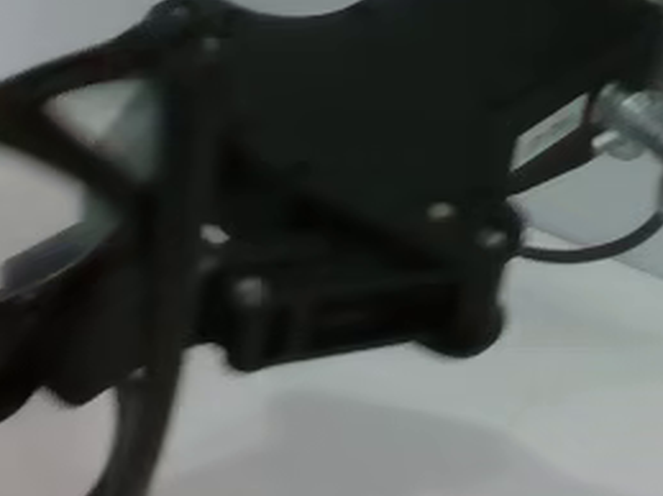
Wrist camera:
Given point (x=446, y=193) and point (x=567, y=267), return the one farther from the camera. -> point (x=567, y=267)
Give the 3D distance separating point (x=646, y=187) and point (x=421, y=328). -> about 55.2 centimeters
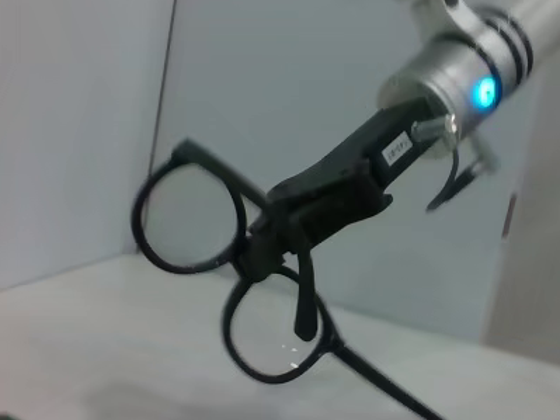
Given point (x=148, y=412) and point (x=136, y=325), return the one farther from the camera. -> point (x=136, y=325)
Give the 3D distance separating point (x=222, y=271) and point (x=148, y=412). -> about 38.7 centimeters
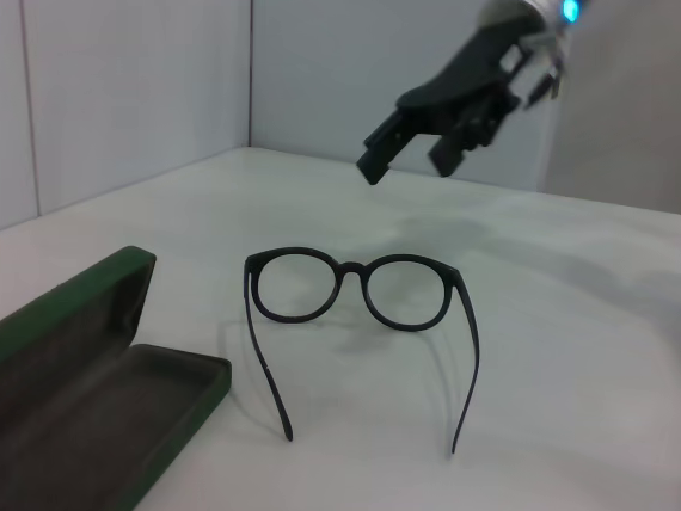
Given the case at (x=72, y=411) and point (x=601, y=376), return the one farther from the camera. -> point (x=601, y=376)
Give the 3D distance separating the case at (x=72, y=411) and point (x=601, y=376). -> about 31.4 centimeters
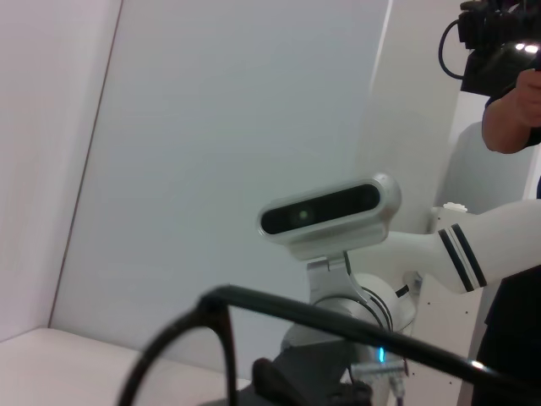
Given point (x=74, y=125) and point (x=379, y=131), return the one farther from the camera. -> point (x=379, y=131)
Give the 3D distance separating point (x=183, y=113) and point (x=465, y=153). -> about 231.9 centimeters
